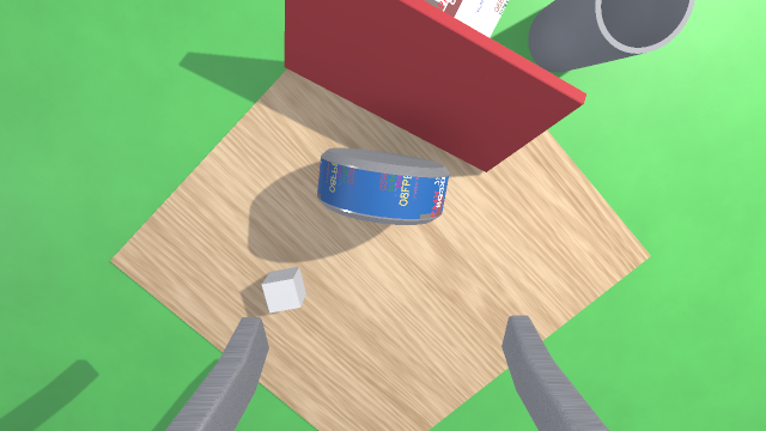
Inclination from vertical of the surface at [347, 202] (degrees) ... 62°
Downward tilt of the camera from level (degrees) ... 76°
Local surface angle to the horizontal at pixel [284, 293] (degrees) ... 0°
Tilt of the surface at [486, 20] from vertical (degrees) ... 90°
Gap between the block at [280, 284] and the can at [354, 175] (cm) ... 7.2 cm
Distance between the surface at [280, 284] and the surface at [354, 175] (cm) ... 12.5 cm
